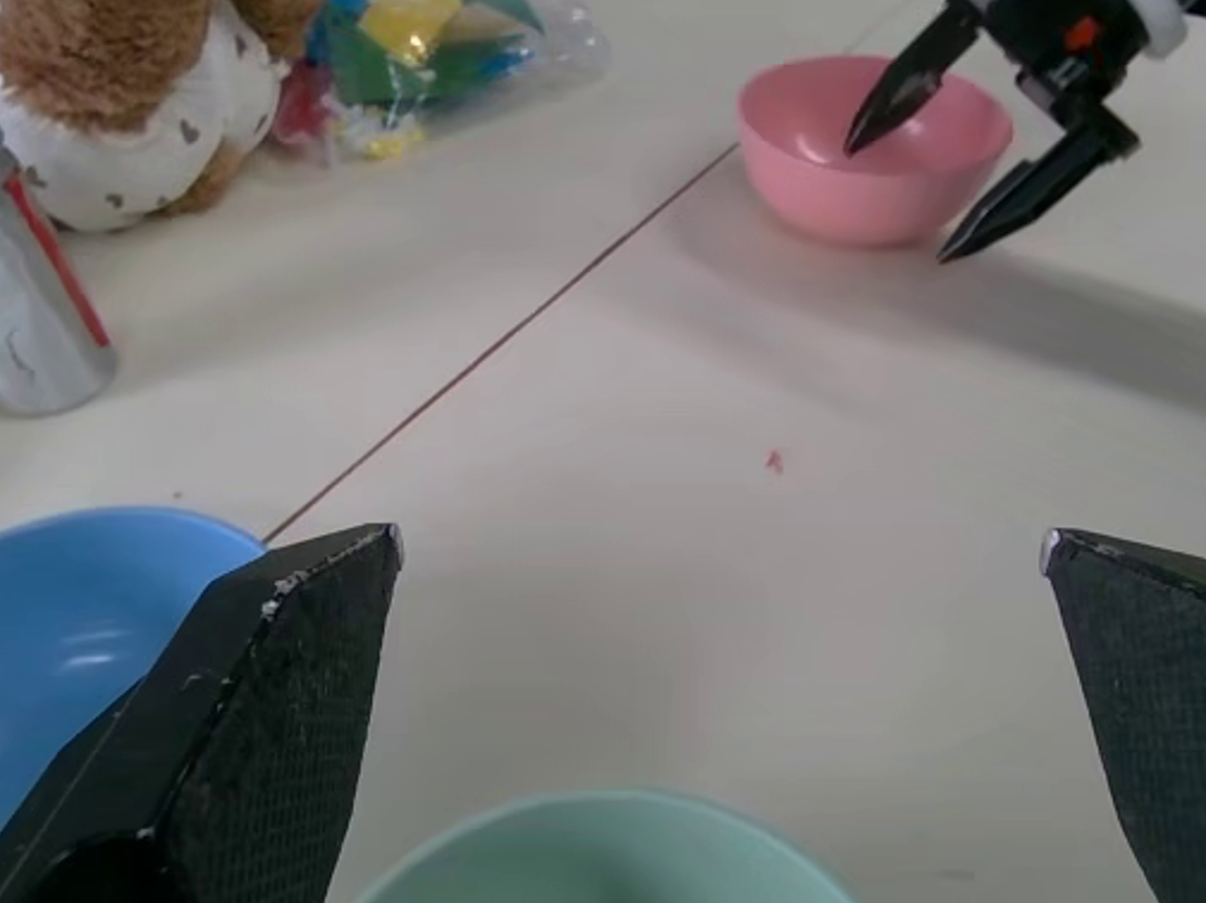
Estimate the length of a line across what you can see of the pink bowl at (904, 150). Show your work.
Physical size ~ 10.6 cm
Edges: (743, 150), (1004, 150)
Apparent size = 1004 - 743 = 261 px
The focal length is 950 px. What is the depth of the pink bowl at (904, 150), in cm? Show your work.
Depth = focal length * physical size / apparent size = 950 * 10.6 / 261 = 38.6 cm
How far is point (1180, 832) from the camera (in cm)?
7.7
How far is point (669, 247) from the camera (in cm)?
42.4
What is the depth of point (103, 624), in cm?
25.5
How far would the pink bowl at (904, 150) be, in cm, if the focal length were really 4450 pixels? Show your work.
Depth = focal length * physical size / apparent size = 4450 * 10.6 / 261 = 180.7 cm
